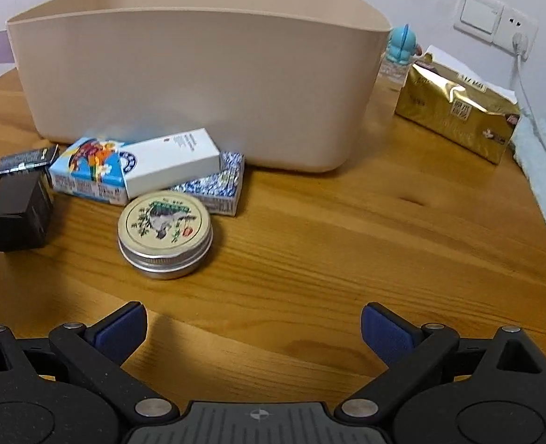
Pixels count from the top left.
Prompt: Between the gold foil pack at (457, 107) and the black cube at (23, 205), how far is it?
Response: 0.380 m

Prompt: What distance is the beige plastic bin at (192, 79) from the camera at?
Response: 0.197 m

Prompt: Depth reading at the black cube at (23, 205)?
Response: 0.165 m

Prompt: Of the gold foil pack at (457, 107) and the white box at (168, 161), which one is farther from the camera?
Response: The gold foil pack

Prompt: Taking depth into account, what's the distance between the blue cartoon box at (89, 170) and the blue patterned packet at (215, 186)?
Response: 0.087 m

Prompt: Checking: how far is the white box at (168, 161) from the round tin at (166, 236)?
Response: 0.047 m

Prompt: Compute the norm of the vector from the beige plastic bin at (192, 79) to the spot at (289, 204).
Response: 0.104 m

